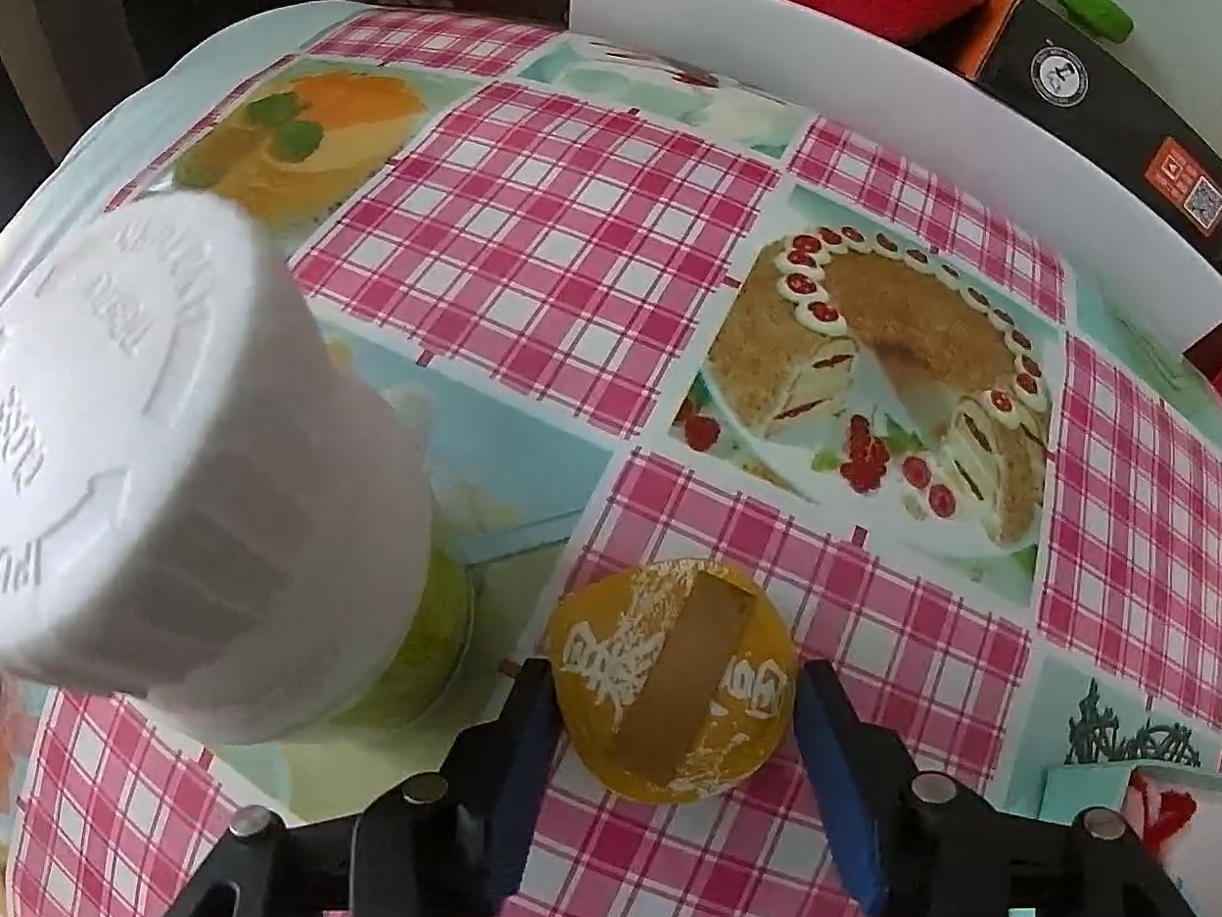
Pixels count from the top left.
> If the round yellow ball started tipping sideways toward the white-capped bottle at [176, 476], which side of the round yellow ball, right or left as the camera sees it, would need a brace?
left
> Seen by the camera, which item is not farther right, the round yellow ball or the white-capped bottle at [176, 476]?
the white-capped bottle
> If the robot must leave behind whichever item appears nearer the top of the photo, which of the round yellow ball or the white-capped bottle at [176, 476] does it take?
the round yellow ball
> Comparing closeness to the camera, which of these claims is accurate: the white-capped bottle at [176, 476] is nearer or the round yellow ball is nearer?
the white-capped bottle is nearer
